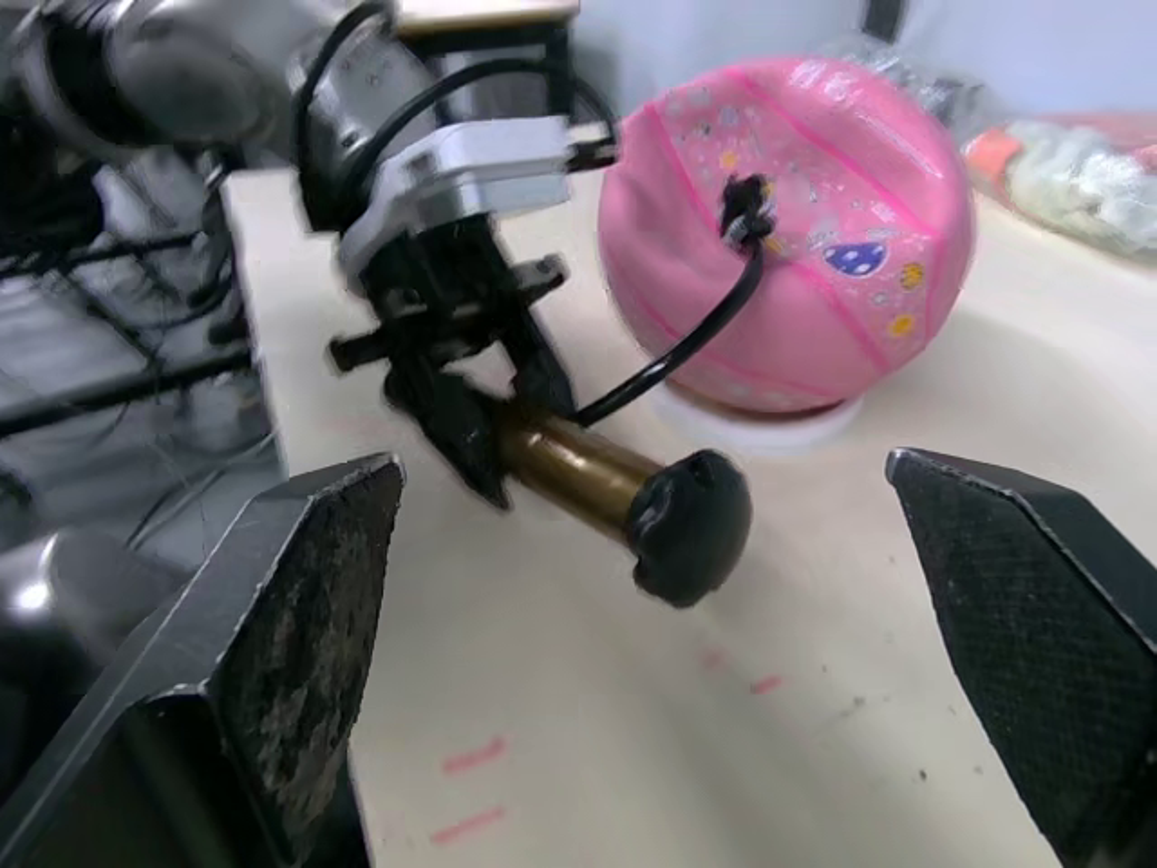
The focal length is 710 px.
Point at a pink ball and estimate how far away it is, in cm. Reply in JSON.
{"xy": [870, 248], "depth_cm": 27.1}
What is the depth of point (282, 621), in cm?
6.4
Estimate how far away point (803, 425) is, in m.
0.343
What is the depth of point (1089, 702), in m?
0.063
